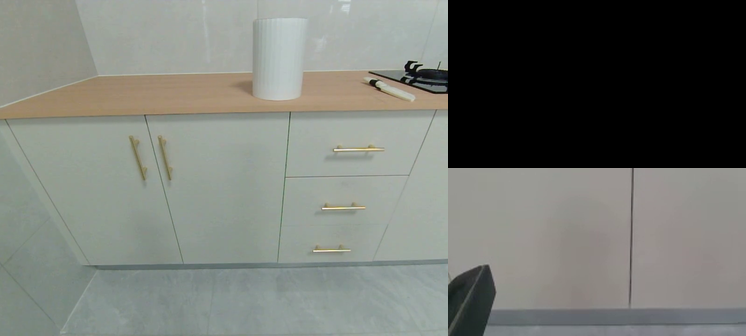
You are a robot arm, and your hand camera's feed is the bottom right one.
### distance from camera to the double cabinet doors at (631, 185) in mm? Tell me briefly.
Roughly 723 millimetres.

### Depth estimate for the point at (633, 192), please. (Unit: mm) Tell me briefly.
Close to 733 millimetres.

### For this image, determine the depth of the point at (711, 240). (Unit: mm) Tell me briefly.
The depth is 795 millimetres.

